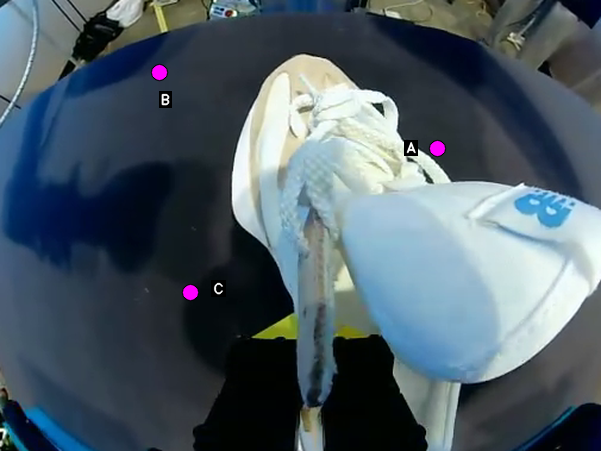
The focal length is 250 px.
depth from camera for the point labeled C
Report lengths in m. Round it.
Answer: 0.19 metres
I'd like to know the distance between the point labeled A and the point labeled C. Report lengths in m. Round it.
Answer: 0.25 metres
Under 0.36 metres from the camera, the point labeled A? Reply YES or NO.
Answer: YES
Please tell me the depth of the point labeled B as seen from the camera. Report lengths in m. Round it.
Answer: 0.21 metres
